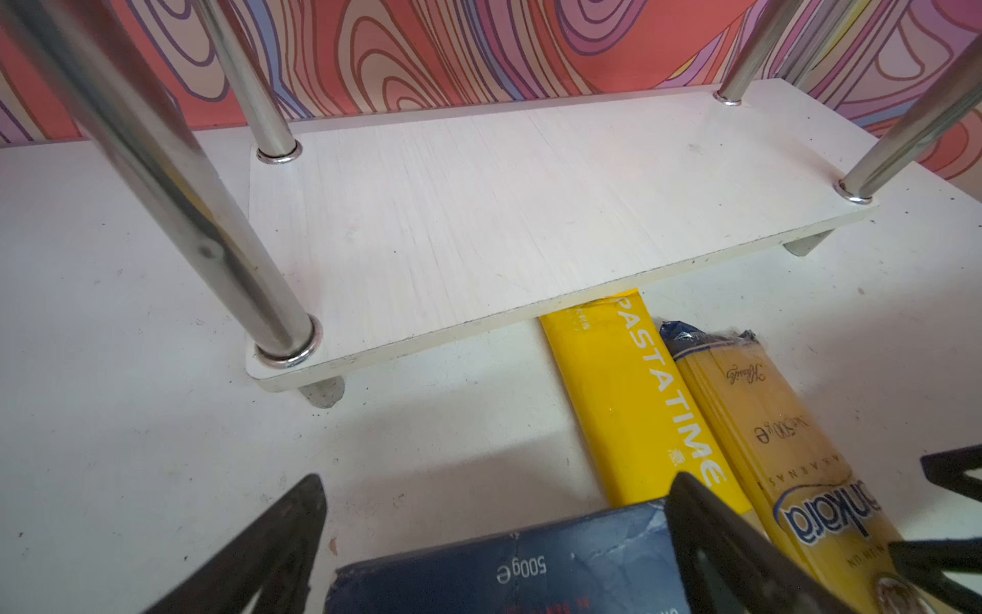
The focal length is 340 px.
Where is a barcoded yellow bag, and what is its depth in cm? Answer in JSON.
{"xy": [646, 431], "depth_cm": 20.5}
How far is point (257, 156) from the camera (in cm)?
25.2
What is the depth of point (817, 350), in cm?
28.5
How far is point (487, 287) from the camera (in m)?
0.207
